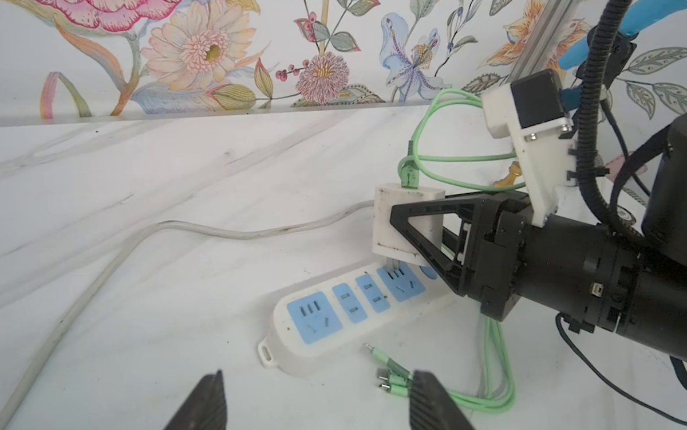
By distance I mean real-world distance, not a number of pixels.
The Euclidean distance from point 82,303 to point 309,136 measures 31.6 centimetres.
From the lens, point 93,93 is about 42.5 centimetres away.
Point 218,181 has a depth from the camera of 40.1 centimetres.
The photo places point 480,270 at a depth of 24.8 centimetres.
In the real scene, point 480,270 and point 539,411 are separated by 15.9 centimetres, point to point.
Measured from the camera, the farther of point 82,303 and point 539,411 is point 539,411.
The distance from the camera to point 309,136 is 50.8 centimetres.
